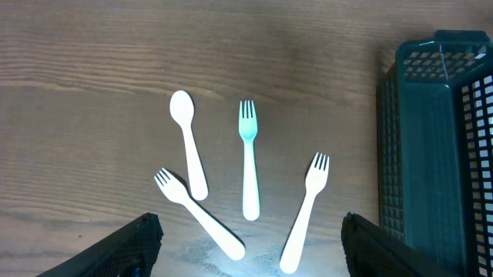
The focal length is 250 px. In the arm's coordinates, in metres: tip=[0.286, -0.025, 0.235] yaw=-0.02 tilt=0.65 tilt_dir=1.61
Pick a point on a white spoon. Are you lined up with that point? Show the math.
White spoon: pixel (180, 104)
Where the gripper would land if it went straight down: (255, 200)
Offset right in the picture: about -0.109 m
Offset up in the picture: about 0.134 m
Picture right, in the arm's axes = (cos(yaw), sin(yaw)) = (cos(-0.02), sin(-0.02)) = (1.000, -0.020)
Picture up, in the arm's axes = (-sin(yaw), cos(yaw)) = (0.020, 1.000)
Move = offset right * picture right + offset up * picture up = -0.109 * (1.000, -0.020) + 0.134 * (0.020, 1.000) = (-0.106, 0.136) m
Goal = tip + move = (0.286, -0.025) + (-0.106, 0.136) = (0.180, 0.111) m
Length of the move = sqrt((-0.106)^2 + 0.136^2) = 0.172 m
Lined up (within 0.02 m)? 0.172 >= 0.02, so no
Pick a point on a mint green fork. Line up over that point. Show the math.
Mint green fork: pixel (247, 128)
Where the gripper would land if it went straight down: (255, 200)
Offset right in the picture: about -0.011 m
Offset up in the picture: about 0.098 m
Picture right, in the arm's axes = (cos(yaw), sin(yaw)) = (cos(-0.02), sin(-0.02)) = (1.000, -0.020)
Picture up, in the arm's axes = (-sin(yaw), cos(yaw)) = (0.020, 1.000)
Move = offset right * picture right + offset up * picture up = -0.011 * (1.000, -0.020) + 0.098 * (0.020, 1.000) = (-0.009, 0.098) m
Goal = tip + move = (0.286, -0.025) + (-0.009, 0.098) = (0.277, 0.073) m
Length of the move = sqrt((-0.009)^2 + 0.098^2) = 0.098 m
Lined up already (within 0.02 m)? 0.098 >= 0.02, so no
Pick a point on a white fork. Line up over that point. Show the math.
White fork: pixel (317, 174)
Where the gripper would land if it went straight down: (255, 200)
Offset right in the picture: about 0.082 m
Offset up in the picture: about 0.035 m
Picture right, in the arm's axes = (cos(yaw), sin(yaw)) = (cos(-0.02), sin(-0.02)) = (1.000, -0.020)
Picture up, in the arm's axes = (-sin(yaw), cos(yaw)) = (0.020, 1.000)
Move = offset right * picture right + offset up * picture up = 0.082 * (1.000, -0.020) + 0.035 * (0.020, 1.000) = (0.083, 0.033) m
Goal = tip + move = (0.286, -0.025) + (0.083, 0.033) = (0.369, 0.008) m
Length of the move = sqrt(0.083^2 + 0.033^2) = 0.089 m
Lined up already (within 0.02 m)? 0.089 >= 0.02, so no
